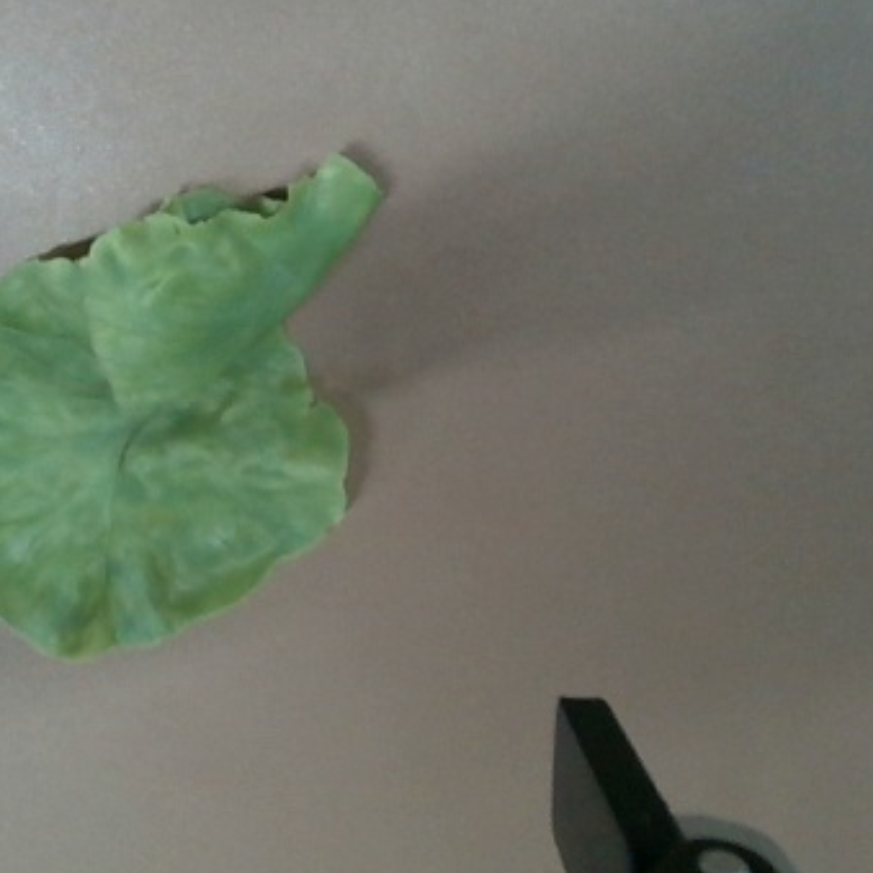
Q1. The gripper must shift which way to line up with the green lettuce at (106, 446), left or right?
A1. Left, judging by the image.

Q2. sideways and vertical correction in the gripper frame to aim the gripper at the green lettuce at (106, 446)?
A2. Move the gripper 4.4 centimetres left and 3.5 centimetres up.

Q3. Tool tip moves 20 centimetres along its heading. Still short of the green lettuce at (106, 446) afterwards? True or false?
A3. false

